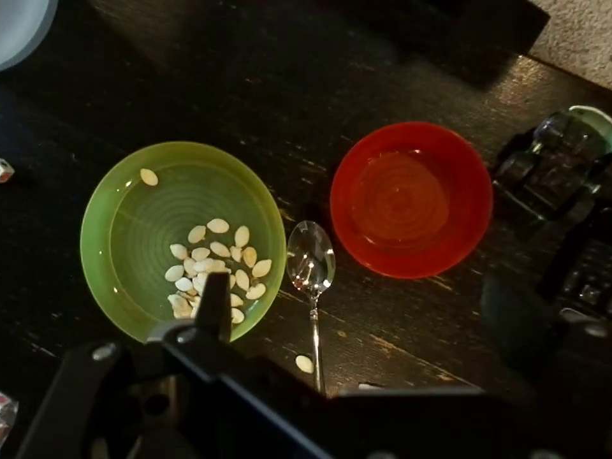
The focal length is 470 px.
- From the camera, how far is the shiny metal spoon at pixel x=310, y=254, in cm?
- 39.1 centimetres
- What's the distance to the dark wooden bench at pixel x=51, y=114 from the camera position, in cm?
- 42.3 centimetres
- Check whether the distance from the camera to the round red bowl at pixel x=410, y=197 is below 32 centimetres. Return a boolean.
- false
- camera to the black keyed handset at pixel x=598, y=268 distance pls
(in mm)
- 383 millimetres
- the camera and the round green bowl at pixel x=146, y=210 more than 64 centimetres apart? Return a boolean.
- false
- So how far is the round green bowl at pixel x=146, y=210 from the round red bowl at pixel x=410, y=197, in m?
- 0.233 metres
